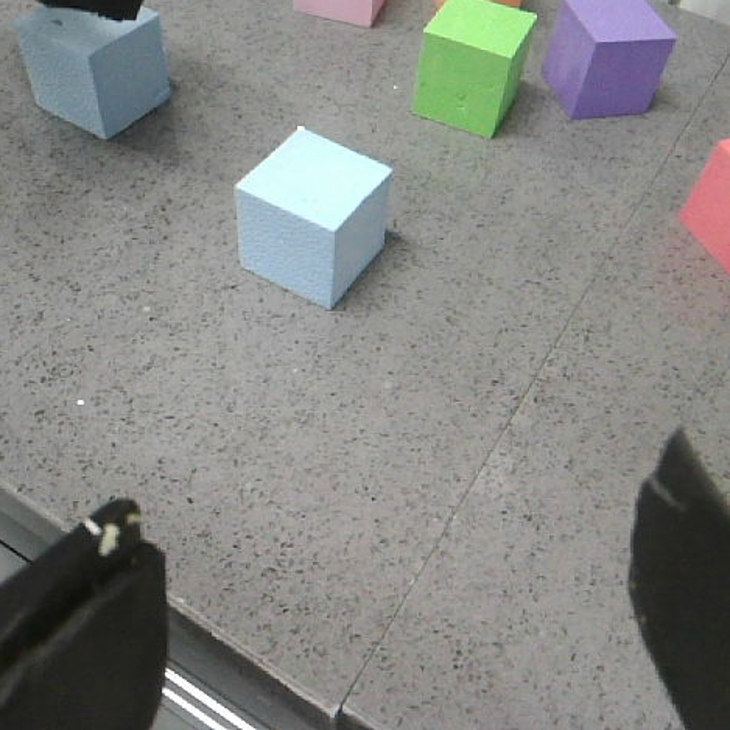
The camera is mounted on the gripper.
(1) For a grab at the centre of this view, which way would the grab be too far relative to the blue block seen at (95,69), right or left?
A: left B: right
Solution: B
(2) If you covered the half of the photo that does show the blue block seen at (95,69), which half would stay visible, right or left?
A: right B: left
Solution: A
